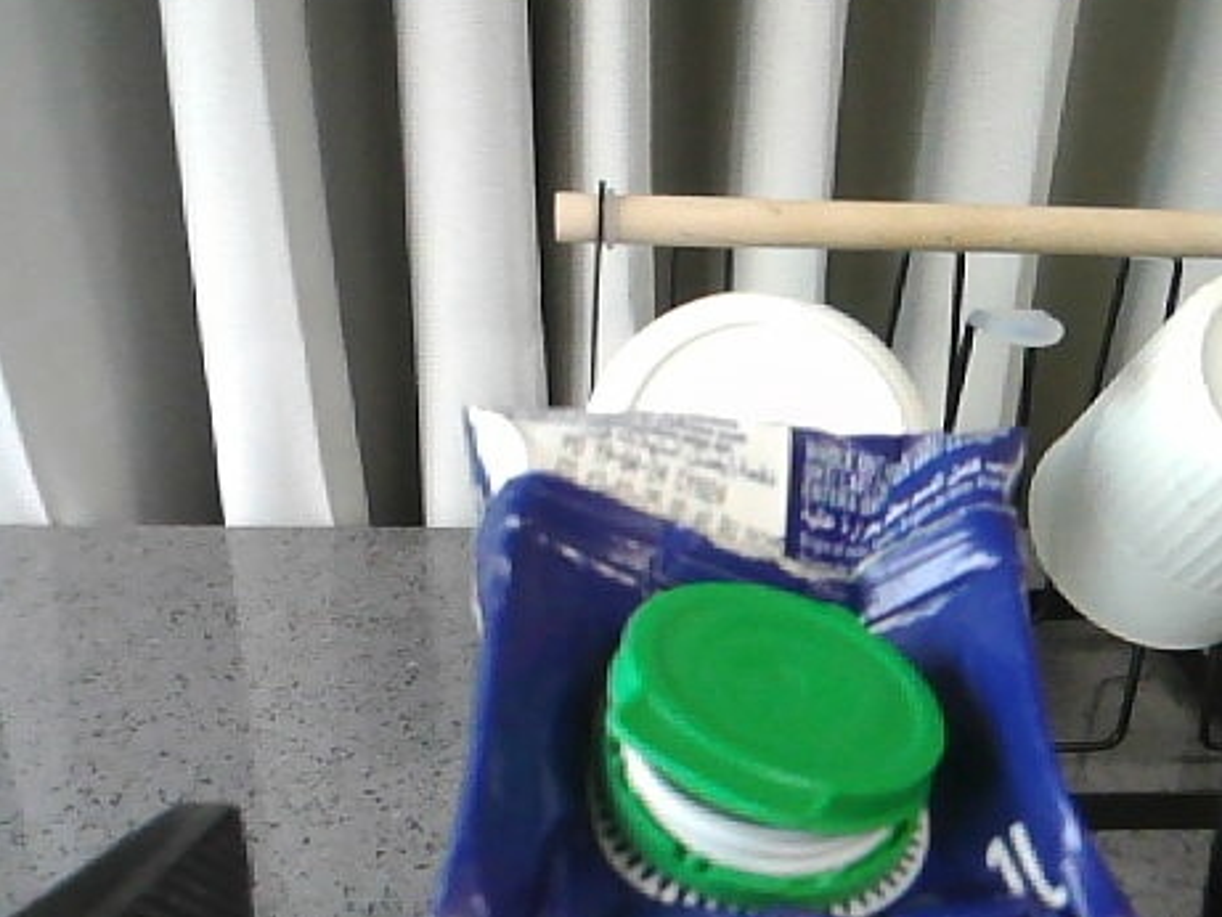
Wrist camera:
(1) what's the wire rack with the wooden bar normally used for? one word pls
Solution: drying
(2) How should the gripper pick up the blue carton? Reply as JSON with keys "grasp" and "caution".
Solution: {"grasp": "close on two opposite sides of the body, keeping it upright", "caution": "don't squeeze hard, it could crush or spill"}
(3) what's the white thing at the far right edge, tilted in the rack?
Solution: a white ribbed cup or mug
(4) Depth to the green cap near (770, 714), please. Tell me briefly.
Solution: 11.1 centimeters or so.
